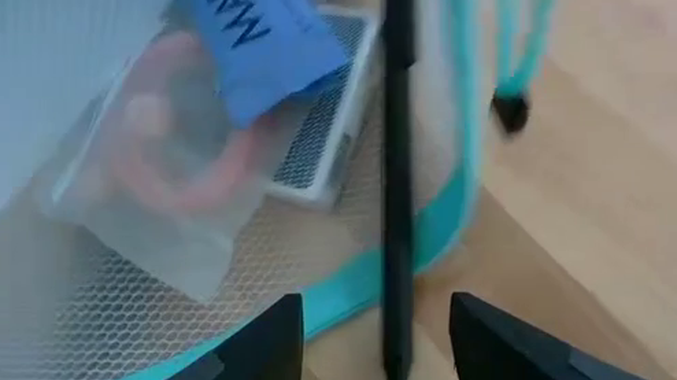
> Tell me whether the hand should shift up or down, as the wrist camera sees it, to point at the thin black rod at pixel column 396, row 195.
Up
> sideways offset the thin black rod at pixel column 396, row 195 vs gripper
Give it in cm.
Right 0.8 centimeters
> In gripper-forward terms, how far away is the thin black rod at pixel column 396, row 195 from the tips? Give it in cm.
4.0 centimeters
